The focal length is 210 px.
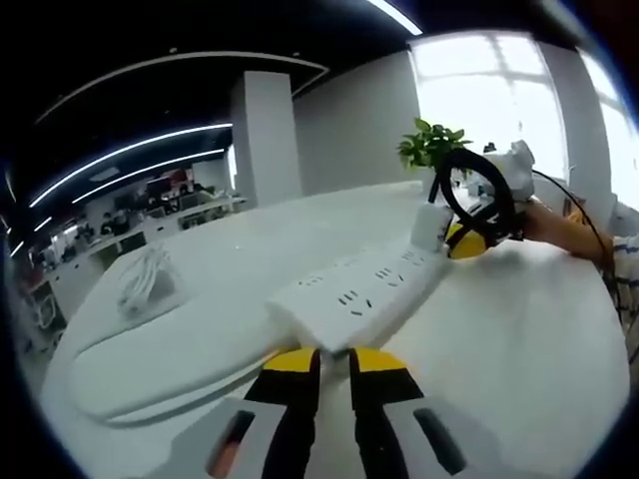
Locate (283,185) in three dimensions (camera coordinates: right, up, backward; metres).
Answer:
(-0.629, 0.900, -2.714)

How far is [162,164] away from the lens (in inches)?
140.43

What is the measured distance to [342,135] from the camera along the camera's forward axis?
275.5cm

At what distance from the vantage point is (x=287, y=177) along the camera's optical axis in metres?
2.715

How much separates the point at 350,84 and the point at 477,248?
313.5 centimetres

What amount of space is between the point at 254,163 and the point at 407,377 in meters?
2.775

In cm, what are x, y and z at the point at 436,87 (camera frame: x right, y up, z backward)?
(120.3, 184.5, -159.6)

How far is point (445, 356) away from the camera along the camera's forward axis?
0.116 m

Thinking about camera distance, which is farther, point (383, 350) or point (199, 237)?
point (199, 237)

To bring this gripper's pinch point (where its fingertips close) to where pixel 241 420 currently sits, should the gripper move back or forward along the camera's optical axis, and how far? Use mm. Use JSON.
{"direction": "back", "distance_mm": 77}

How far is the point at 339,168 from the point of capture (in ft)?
9.914

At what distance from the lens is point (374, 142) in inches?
96.45

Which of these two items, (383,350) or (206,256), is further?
(206,256)

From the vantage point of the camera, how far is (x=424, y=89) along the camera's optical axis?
171.2 centimetres

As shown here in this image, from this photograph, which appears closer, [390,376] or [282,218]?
[390,376]

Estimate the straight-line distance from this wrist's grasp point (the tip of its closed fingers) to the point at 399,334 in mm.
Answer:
62

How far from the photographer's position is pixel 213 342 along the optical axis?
152 mm

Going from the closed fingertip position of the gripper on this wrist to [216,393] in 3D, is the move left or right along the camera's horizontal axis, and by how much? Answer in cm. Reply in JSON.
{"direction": "left", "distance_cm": 7.4}

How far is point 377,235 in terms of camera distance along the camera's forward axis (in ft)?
1.222

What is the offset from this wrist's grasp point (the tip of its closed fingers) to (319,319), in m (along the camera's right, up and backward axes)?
(-0.004, 0.007, -0.006)

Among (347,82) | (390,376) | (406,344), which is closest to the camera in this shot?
(390,376)

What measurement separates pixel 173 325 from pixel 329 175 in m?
3.318

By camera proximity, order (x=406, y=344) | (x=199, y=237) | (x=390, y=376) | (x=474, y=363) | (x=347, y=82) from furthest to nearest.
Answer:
(x=347, y=82)
(x=199, y=237)
(x=406, y=344)
(x=474, y=363)
(x=390, y=376)

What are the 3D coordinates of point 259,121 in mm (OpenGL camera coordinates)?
(-908, 1680, -2236)

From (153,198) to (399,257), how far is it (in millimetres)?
4946

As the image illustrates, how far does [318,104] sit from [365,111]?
98.4 centimetres

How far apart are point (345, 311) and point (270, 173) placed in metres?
2.756
